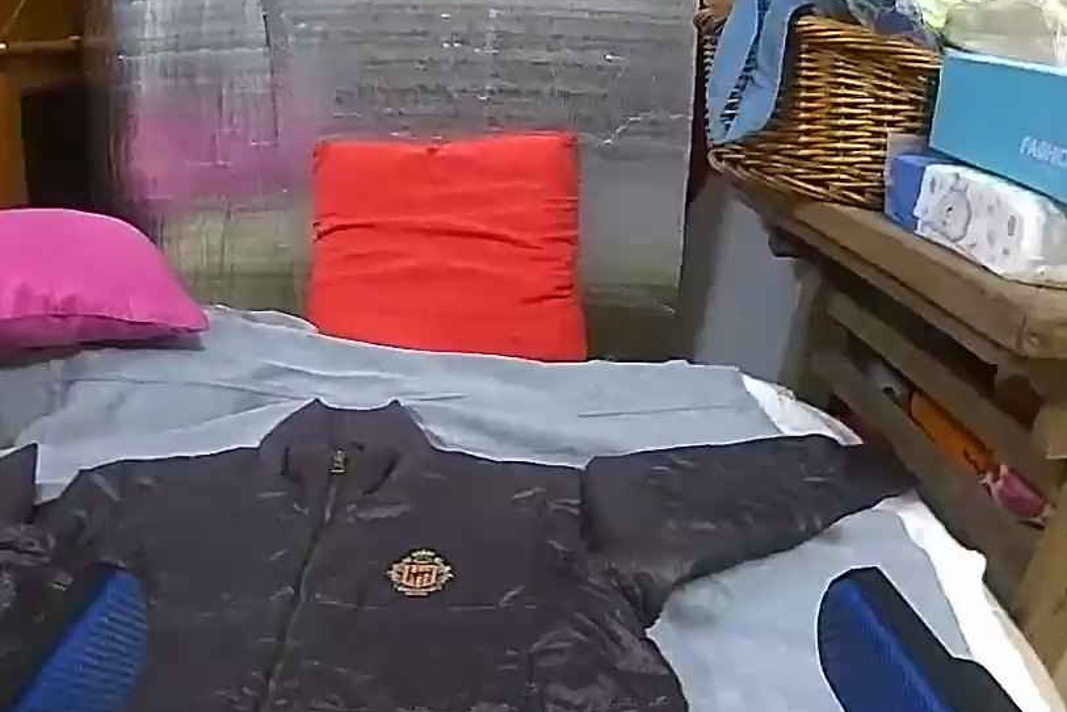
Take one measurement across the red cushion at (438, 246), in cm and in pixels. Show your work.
True size ≈ 40.0 cm
Endpoints: (313, 246), (578, 246)
Apparent size = 578 − 313 = 265 px
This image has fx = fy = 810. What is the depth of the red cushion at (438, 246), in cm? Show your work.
Depth = focal length × true size / apparent size = 810 × 40.0 / 265 = 122.3 cm
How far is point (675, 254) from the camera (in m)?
1.322
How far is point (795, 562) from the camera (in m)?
0.631
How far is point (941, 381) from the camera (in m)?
0.970
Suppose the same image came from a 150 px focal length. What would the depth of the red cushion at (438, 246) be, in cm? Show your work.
Depth = focal length × true size / apparent size = 150 × 40.0 / 265 = 22.6 cm
